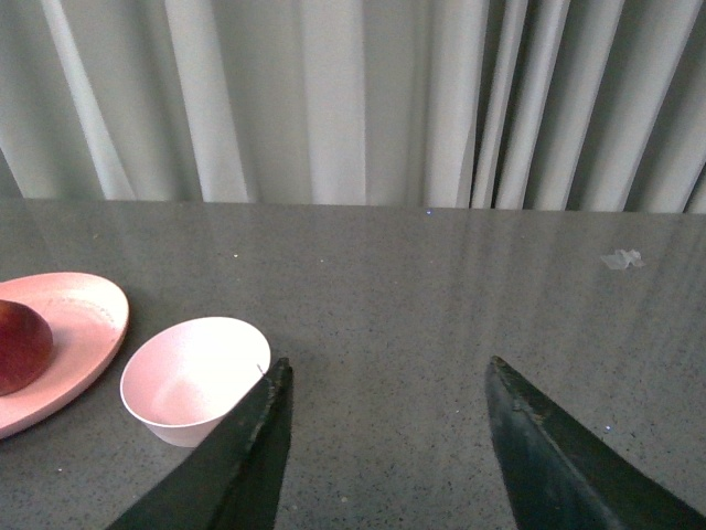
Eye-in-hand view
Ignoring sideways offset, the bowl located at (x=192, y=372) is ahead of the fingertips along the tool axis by 23.2 cm.
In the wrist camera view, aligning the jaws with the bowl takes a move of 16.0 cm left and 22.0 cm down.
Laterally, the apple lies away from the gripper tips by 30.4 cm left.
